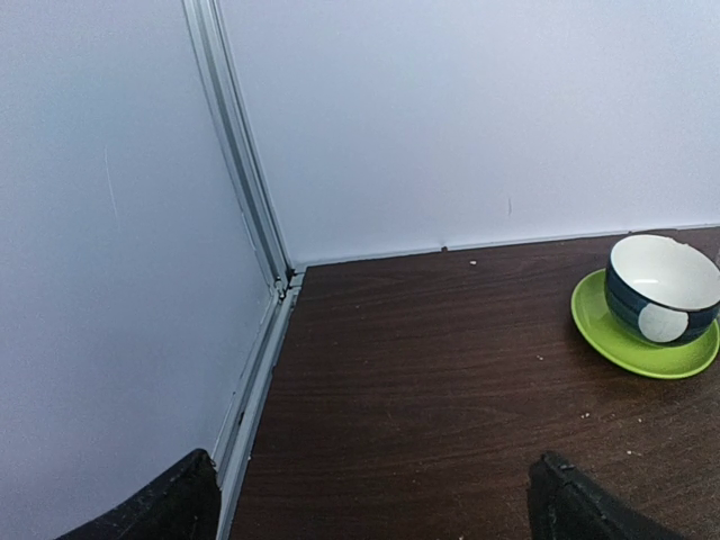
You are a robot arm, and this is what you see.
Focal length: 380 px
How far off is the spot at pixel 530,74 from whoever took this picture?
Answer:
~35.9 centimetres
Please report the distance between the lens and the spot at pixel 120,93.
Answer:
~21.9 centimetres
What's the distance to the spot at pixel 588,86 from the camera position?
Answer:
~35.6 centimetres
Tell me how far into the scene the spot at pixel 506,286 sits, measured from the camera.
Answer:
~37.9 centimetres
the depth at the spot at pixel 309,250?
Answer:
~49.9 centimetres
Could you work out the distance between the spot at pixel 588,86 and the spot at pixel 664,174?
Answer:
~17.4 centimetres
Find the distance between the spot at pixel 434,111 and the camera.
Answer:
~39.5 centimetres
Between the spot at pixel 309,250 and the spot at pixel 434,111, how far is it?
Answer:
~23.8 centimetres
